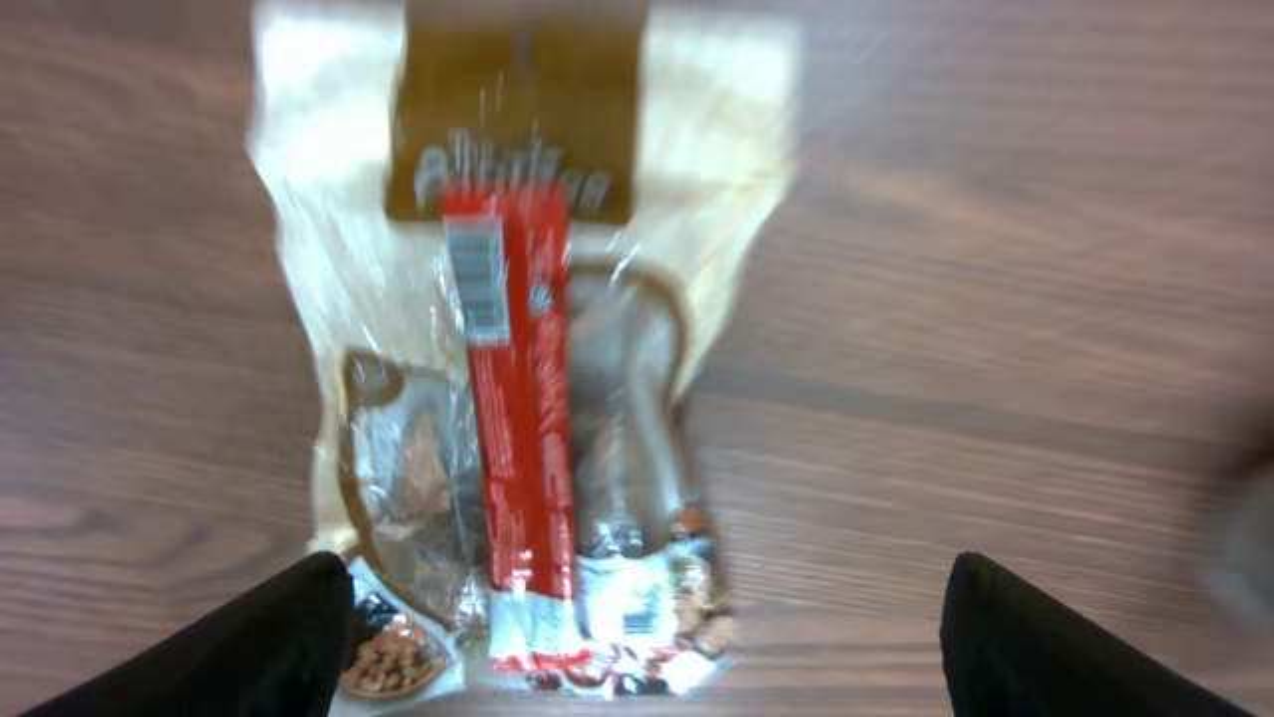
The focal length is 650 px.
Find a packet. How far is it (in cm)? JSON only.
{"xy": [669, 178], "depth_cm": 18.0}
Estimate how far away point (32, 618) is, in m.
0.255
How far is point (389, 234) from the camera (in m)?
0.180
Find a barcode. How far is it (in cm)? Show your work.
Pixel: (474, 238)
Edge pixels: (472, 221), (483, 342)
Apparent size = sqrt((483 - 472)^2 + (342 - 221)^2) = 121 px
Physical size: about 3.3 cm
Distance = focal length * physical size / apparent size = 650 * 3.3 / 121 = 17.7 cm
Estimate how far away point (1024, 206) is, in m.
0.203
